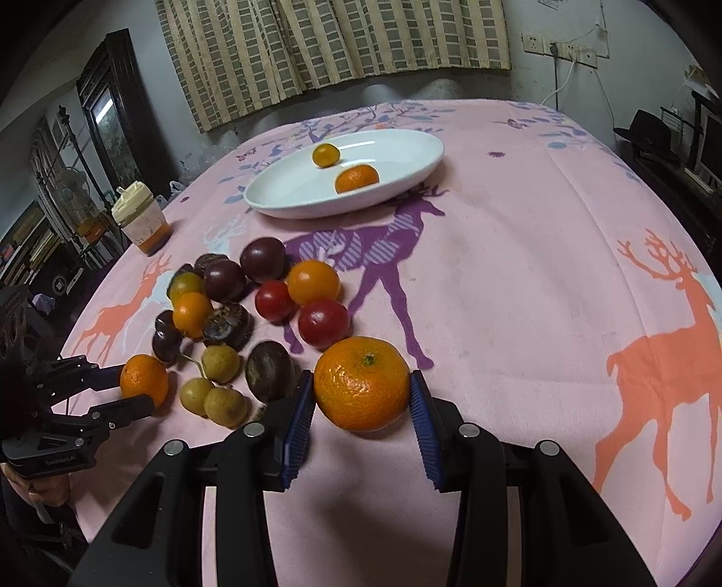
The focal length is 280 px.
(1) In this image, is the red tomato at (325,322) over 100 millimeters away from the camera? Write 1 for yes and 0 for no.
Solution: 1
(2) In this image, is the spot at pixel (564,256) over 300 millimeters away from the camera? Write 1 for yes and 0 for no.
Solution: 0
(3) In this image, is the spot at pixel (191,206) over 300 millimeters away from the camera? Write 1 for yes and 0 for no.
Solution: 1
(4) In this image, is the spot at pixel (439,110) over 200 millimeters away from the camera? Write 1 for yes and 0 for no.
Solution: 1
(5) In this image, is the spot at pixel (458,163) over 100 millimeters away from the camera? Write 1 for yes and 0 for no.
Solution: 1
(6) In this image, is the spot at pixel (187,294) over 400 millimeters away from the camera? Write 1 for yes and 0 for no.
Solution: 0
